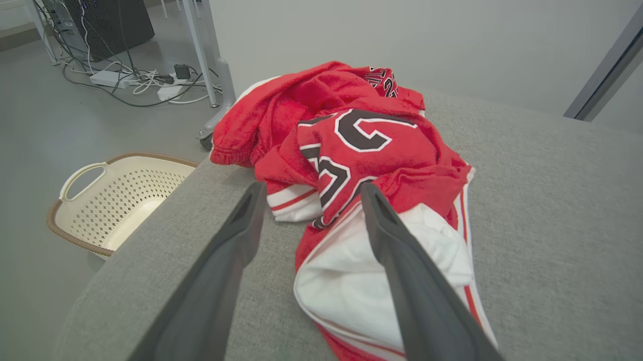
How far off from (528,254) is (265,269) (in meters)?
0.190

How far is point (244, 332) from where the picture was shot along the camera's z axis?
0.480ft

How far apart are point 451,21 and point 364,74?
16.76 inches

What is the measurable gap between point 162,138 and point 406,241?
1154 millimetres

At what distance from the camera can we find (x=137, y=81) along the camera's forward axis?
1325 millimetres

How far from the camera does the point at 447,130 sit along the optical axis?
293 millimetres

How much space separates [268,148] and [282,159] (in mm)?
39

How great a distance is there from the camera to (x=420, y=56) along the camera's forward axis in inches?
24.51

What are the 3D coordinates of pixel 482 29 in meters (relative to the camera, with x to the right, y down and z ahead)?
(0.366, -0.327, 0.539)

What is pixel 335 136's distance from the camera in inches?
6.73

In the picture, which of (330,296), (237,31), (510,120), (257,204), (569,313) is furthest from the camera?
(237,31)

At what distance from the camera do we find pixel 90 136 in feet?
3.347

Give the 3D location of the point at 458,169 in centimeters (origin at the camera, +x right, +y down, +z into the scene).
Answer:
(10.5, -0.3, 18.6)

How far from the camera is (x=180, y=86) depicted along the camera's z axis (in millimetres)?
1274

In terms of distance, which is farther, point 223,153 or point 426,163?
point 223,153

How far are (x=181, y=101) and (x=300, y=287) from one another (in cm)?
132.5

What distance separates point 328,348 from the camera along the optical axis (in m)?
0.141

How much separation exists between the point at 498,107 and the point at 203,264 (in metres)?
0.424

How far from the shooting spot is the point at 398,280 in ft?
0.220

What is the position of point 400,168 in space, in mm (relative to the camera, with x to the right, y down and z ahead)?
(55, -4, 169)

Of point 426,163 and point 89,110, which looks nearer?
point 426,163

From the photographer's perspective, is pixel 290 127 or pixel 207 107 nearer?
pixel 290 127

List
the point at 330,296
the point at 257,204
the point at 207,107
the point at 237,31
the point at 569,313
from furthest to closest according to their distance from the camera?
the point at 207,107
the point at 237,31
the point at 569,313
the point at 330,296
the point at 257,204
